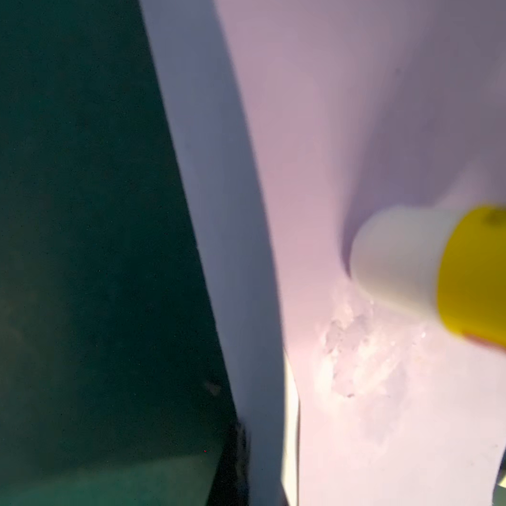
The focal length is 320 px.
Could you tell me how far to the left or right the lilac envelope @ (389,83) is from the fingers? I need it in meters. Round it. -> right by 0.03
Given the wrist camera frame, should the end effector be moved up or down to point directly at the lilac envelope @ (389,83)? -> up
